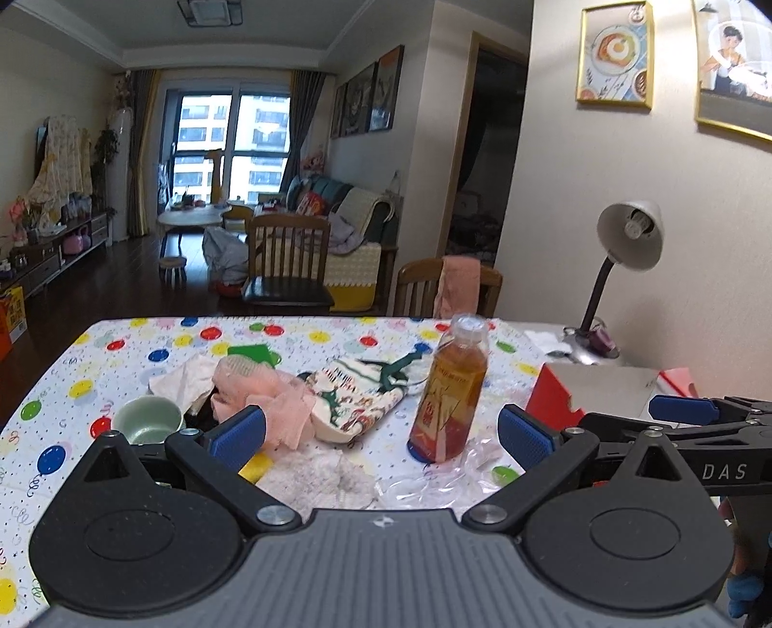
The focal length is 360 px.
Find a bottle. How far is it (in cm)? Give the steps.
Position in the image: (448, 386)
Endpoints: (426, 382), (479, 398)
Span in the image = sqrt((479 - 426)**2 + (398 - 382)**2) = 55 px
Real span ~ 6.3 cm
Depth = focal length * real span / span in the image = 360 * 6.3 / 55 = 41.2 cm
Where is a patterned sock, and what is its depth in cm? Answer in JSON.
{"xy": [357, 401], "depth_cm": 50.0}
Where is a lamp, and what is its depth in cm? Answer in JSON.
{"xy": [627, 237], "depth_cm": 54.8}
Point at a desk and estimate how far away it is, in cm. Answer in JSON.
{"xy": [144, 333], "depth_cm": 58.5}
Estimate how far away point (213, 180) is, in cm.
405.4
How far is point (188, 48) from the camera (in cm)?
280.0
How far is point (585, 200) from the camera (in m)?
0.923
